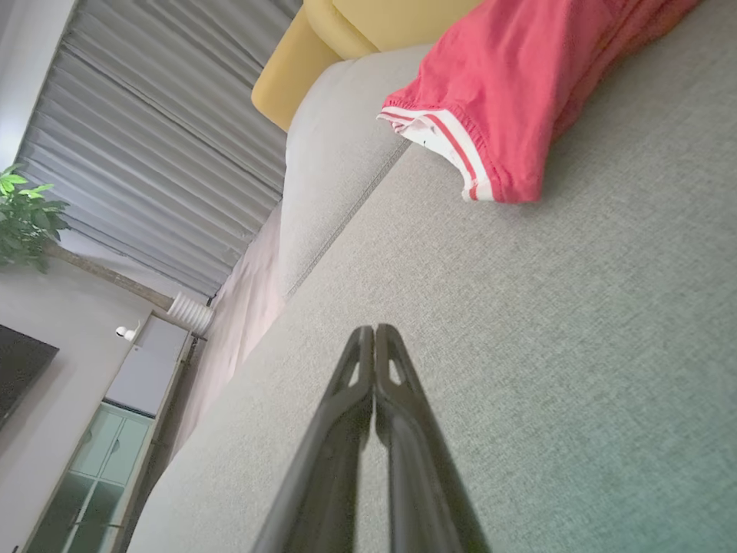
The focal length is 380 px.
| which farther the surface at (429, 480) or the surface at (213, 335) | the surface at (213, 335) |
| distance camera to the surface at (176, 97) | 332 cm |
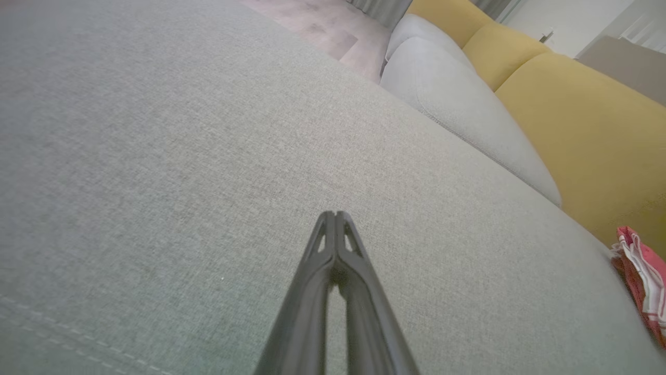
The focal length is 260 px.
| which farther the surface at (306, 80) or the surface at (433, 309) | the surface at (306, 80) |
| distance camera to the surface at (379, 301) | 7 cm |
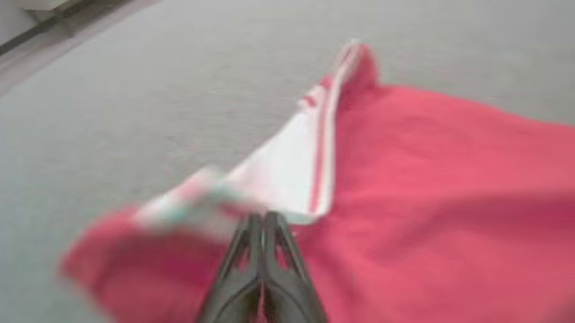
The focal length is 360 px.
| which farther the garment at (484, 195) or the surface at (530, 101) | the surface at (530, 101) |
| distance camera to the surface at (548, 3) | 27 cm |
